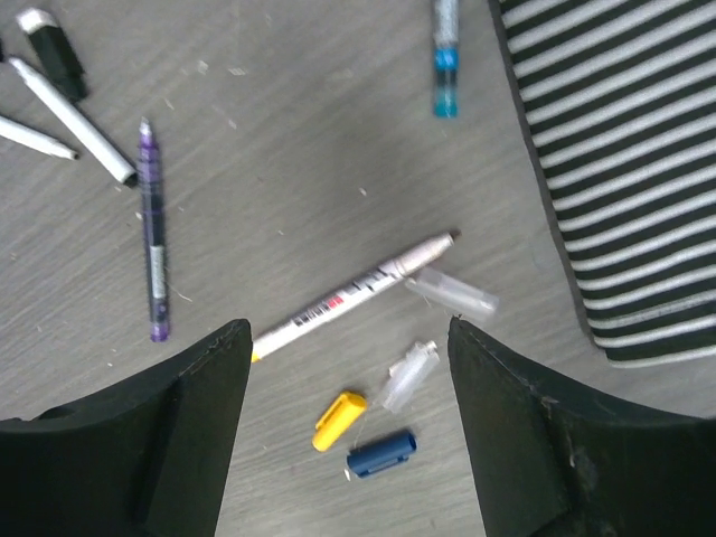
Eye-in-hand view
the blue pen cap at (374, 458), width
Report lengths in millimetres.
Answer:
16 millimetres
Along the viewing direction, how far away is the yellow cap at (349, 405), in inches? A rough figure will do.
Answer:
9 inches
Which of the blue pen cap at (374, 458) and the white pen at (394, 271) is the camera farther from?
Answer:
the blue pen cap
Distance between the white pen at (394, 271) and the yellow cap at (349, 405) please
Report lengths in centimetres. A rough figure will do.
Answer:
8 centimetres
